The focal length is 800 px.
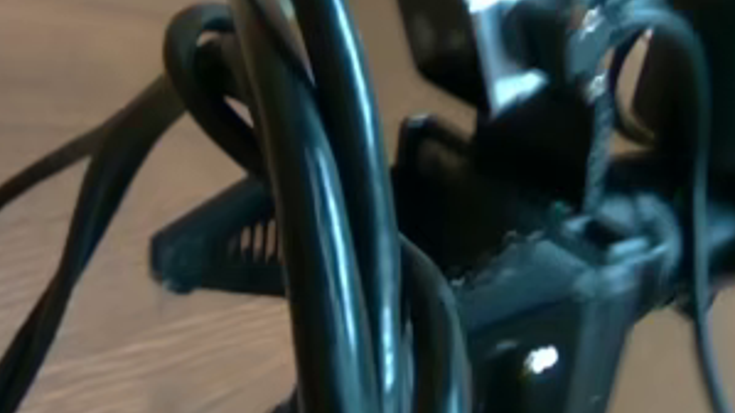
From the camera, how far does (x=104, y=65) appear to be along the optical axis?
835 millimetres

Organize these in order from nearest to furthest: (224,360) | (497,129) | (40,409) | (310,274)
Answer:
(310,274)
(497,129)
(40,409)
(224,360)

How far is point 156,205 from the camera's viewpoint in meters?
0.77

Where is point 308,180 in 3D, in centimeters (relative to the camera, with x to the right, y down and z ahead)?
(-0.6, -0.3, 7.8)

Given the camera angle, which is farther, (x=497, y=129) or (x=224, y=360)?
(x=224, y=360)

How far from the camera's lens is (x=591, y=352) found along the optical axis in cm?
19.4

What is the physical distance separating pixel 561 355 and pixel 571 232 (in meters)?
0.04

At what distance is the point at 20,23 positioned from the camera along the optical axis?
30.13 inches

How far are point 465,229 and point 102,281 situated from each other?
0.49 metres

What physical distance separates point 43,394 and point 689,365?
2.461 ft

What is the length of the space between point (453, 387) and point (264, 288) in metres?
0.18

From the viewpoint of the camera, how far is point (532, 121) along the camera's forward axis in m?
0.23

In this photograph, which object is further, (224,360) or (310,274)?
(224,360)

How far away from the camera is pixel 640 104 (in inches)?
10.31

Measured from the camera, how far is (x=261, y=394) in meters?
0.74

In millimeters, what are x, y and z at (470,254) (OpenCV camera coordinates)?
(30, 14, 234)

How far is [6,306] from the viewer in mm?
578

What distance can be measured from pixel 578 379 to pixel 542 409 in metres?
0.01

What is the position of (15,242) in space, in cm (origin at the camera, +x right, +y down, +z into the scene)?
(-26.4, 2.6, 61.4)

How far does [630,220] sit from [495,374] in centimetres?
8.0

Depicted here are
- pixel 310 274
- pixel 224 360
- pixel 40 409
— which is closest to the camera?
pixel 310 274

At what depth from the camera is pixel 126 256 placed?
2.291ft
